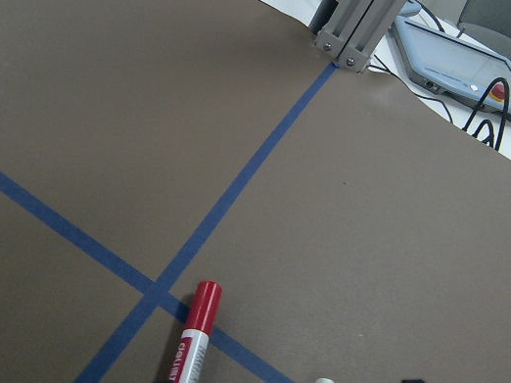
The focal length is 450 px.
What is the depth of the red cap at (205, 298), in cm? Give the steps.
Real span ~ 3.0 cm
Edge pixels: (197, 329), (211, 281)
Span in the image = sqrt((211 - 197)**2 + (329 - 281)**2) = 50 px
Distance = focal length * real span / span in the image = 450 * 3.0 / 50 = 27.0 cm
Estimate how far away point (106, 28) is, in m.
0.424
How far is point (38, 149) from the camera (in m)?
0.306
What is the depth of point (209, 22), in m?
0.502
